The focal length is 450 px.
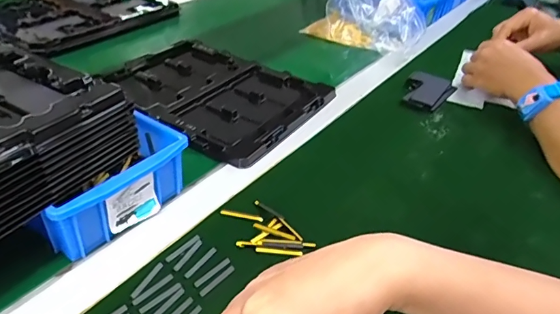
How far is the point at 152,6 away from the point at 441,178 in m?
0.597

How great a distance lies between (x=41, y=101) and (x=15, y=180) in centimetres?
7.4

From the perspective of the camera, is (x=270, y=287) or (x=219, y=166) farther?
(x=219, y=166)

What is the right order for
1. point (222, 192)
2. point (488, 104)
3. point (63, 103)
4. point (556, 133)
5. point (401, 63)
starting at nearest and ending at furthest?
point (63, 103) < point (222, 192) < point (556, 133) < point (488, 104) < point (401, 63)

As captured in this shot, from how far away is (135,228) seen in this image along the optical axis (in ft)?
1.266

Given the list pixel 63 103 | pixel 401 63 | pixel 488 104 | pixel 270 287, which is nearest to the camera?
pixel 270 287

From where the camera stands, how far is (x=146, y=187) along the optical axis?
1.277 feet

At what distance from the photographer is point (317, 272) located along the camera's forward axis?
0.833 ft

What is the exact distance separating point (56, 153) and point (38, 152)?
15 mm

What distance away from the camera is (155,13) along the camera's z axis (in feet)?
2.631

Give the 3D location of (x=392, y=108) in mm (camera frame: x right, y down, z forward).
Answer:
(145, -63, 573)

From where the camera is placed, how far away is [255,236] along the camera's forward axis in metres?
0.388

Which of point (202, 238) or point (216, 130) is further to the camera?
point (216, 130)

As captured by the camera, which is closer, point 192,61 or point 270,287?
point 270,287

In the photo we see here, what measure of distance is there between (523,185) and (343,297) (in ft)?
1.091

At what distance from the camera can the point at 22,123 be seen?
300 millimetres

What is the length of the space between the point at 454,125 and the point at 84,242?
1.513ft

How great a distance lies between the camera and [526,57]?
576 millimetres

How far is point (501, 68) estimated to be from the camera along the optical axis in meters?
0.591

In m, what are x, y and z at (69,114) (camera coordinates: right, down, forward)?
(-0.151, -0.030, 0.318)

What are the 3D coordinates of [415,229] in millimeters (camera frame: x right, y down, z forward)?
(151, 81, 495)

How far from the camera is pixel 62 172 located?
0.327 m

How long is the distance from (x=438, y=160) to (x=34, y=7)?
697 mm
